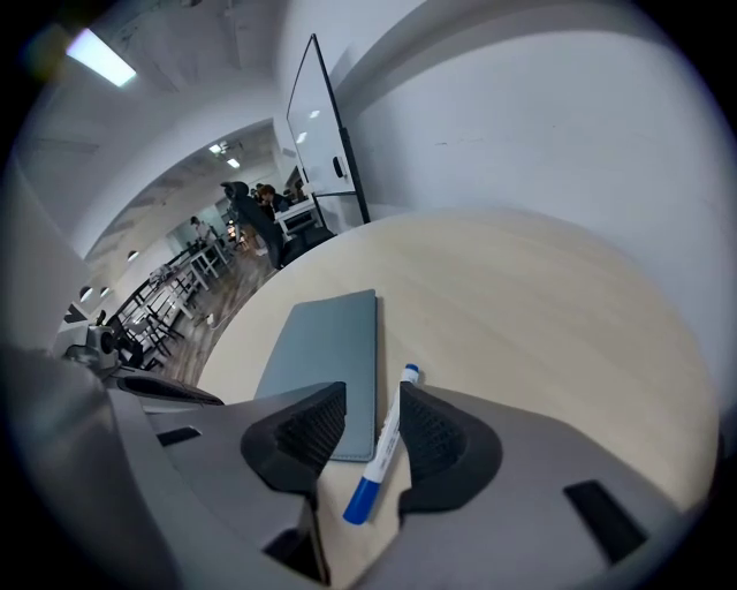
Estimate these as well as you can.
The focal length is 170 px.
> What's the camera depth reading for point (516,172), in cm?
40.9 centimetres.
> Need depth of the white marker from the camera. Measure in cm.
11.1 centimetres.
